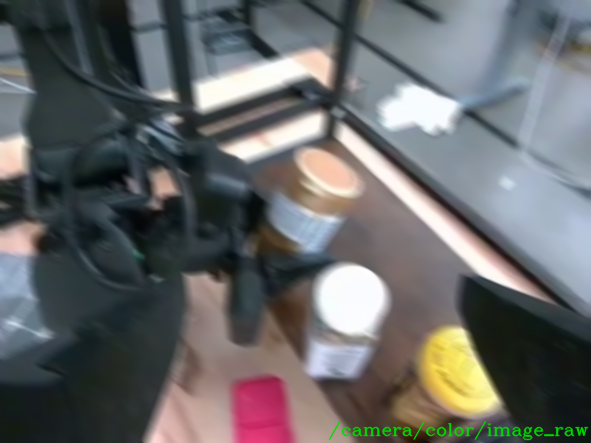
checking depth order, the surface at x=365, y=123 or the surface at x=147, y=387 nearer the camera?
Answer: surface at x=147, y=387
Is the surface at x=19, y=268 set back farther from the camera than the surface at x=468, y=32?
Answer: No
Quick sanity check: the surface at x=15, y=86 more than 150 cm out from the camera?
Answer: Yes
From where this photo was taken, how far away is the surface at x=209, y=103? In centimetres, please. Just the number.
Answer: 73.0
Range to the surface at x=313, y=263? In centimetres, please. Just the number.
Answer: 32.8
